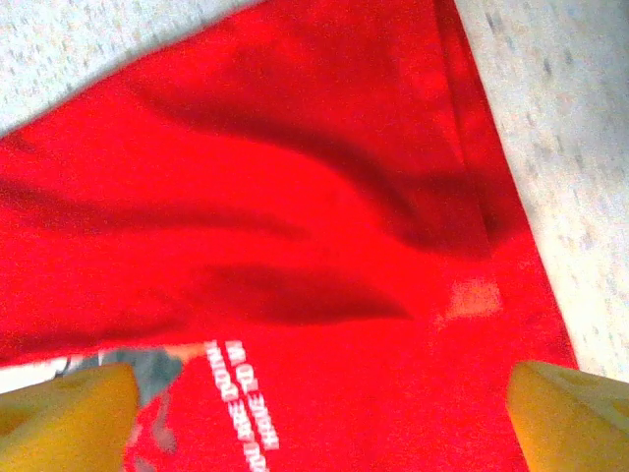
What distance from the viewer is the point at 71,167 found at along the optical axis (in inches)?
7.71

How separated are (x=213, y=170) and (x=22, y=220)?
0.390ft

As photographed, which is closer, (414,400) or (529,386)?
(529,386)

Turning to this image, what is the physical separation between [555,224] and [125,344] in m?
0.210

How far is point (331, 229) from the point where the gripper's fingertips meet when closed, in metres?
0.082

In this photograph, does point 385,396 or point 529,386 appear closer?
point 529,386

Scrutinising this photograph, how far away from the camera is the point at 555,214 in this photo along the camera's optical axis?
143 mm

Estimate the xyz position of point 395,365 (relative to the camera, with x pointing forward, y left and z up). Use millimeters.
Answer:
(171, -35, -56)

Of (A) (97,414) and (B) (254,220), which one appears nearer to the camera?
(A) (97,414)

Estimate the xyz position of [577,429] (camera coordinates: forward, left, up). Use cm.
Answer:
(7.0, -4.8, -3.5)

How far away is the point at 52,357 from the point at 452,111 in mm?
248

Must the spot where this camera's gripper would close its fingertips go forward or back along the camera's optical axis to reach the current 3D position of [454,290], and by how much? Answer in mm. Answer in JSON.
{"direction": "forward", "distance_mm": 63}

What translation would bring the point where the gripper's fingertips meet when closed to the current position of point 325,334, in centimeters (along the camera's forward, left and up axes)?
(8.4, -0.3, -0.9)

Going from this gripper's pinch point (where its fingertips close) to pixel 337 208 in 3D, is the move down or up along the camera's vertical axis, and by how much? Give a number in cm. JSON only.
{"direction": "up", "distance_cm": 4.8}

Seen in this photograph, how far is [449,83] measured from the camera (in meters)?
0.144

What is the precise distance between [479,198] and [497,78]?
44mm

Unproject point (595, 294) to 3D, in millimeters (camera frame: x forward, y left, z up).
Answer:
(144, -106, -21)

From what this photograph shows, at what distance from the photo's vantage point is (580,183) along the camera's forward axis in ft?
0.455

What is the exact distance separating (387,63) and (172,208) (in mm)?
116

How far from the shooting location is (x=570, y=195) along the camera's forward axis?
140 mm

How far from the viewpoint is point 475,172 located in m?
0.147

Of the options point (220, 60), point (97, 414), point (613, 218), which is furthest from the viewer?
point (220, 60)

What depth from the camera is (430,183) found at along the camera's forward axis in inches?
5.89

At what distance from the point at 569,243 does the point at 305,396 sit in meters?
0.133

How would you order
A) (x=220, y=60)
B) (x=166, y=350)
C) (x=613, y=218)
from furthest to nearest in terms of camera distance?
1. (x=166, y=350)
2. (x=220, y=60)
3. (x=613, y=218)

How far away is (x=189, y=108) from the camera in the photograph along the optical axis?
173 mm

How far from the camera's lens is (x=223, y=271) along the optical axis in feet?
0.598
